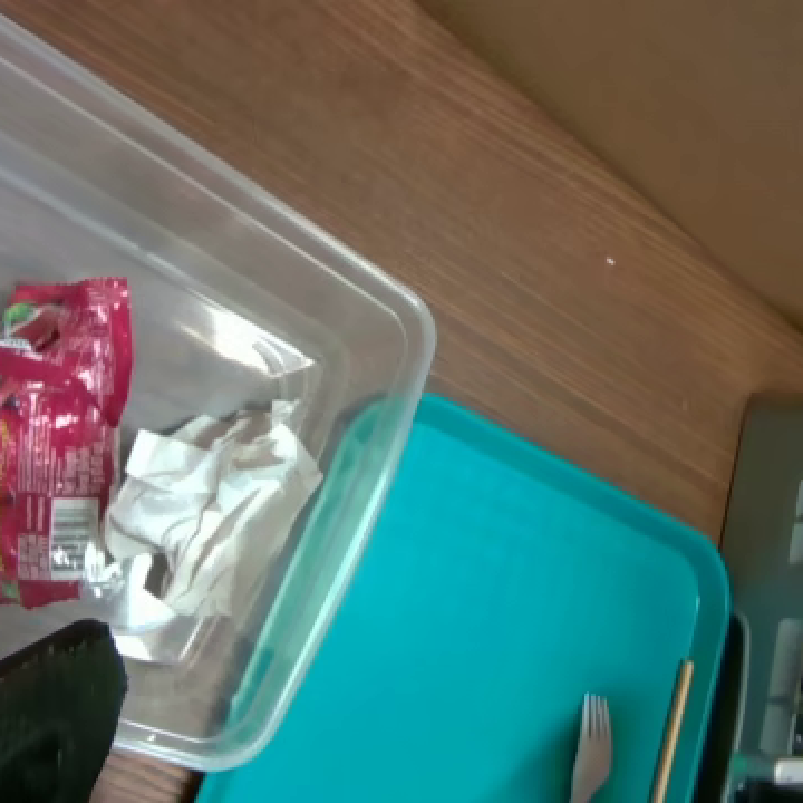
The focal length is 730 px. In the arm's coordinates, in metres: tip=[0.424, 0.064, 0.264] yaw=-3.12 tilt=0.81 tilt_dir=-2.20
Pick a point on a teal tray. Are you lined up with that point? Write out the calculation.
Teal tray: pixel (538, 594)
Where the gripper would land if lowered vertically: (149, 559)
Offset right in the image ≈ 0.219 m
Offset up in the image ≈ -0.027 m
Image right, in the arm's axes = (cos(yaw), sin(yaw)) = (cos(-3.12), sin(-3.12)) = (-1.000, -0.022)
Image up, in the arm's axes = (-sin(yaw), cos(yaw)) = (0.022, -1.000)
Move = offset right × image right + offset up × image up = 0.219 × (-1.000, -0.022) + (-0.027) × (0.022, -1.000) = (-0.220, 0.022) m
New position = tip + move = (0.424, 0.064) + (-0.220, 0.022) = (0.204, 0.086) m
Length of the move = √((-0.220)² + 0.022²) = 0.221 m
Lined up (within 0.02 m)? 0.221 ≥ 0.02, so no
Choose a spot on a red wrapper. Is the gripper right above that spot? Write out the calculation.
Red wrapper: pixel (32, 478)
Where the gripper would land if lowered vertically: (149, 559)
Offset right in the image ≈ -0.045 m
Offset up in the image ≈ 0.032 m
Image right, in the arm's axes = (cos(yaw), sin(yaw)) = (cos(-3.12), sin(-3.12)) = (-1.000, -0.022)
Image up, in the arm's axes = (-sin(yaw), cos(yaw)) = (0.022, -1.000)
Move = offset right × image right + offset up × image up = -0.045 × (-1.000, -0.022) + 0.032 × (0.022, -1.000) = (0.046, -0.031) m
New position = tip + move = (0.424, 0.064) + (0.046, -0.031) = (0.470, 0.033) m
Length of the move = √(0.046² + (-0.031)²) = 0.055 m
Lined up (within 0.02 m)? 0.055 ≥ 0.02, so no
